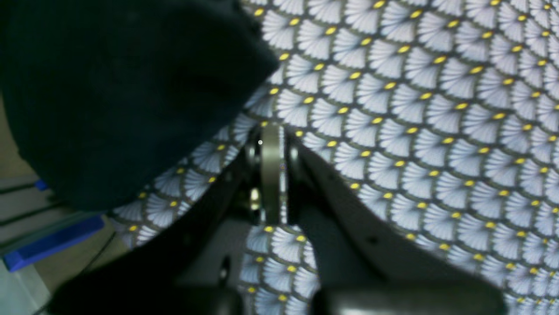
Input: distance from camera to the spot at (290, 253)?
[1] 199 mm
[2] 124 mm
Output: [1]
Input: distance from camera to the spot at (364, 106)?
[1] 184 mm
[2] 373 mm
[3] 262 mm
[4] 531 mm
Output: [1]
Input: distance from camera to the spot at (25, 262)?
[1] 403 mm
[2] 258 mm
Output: [2]
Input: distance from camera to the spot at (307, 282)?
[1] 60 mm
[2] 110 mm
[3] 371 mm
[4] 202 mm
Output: [4]
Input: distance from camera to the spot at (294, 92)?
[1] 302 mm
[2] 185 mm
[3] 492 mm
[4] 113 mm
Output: [2]
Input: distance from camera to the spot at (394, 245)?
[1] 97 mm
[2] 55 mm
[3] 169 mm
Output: [2]
